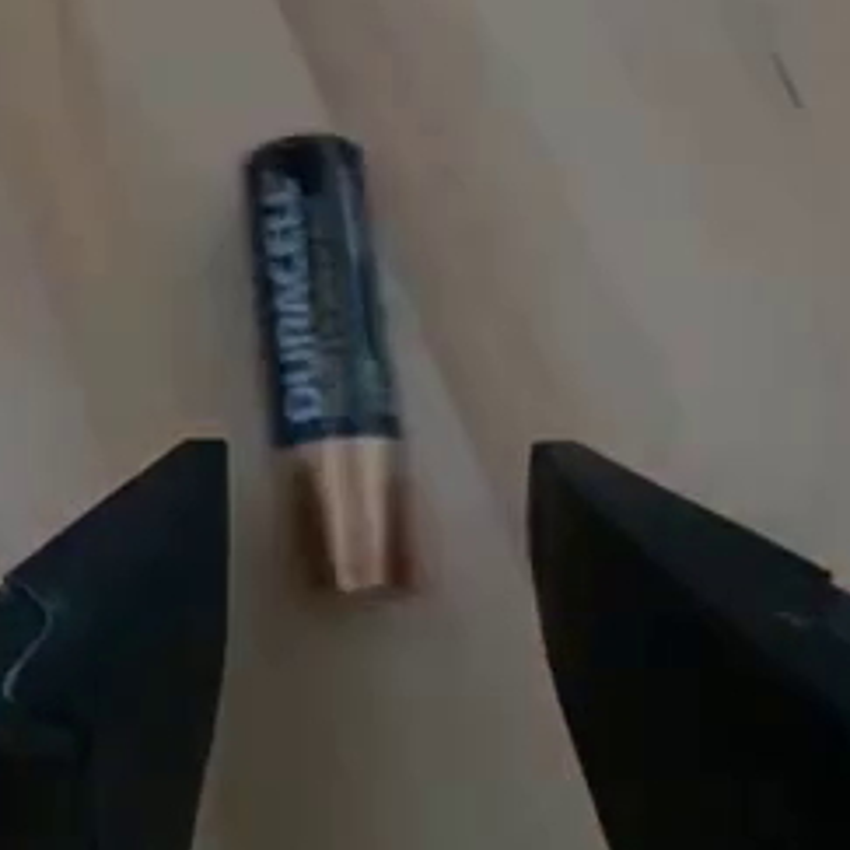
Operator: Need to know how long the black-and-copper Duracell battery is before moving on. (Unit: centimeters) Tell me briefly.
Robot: It's 4.7 cm long.
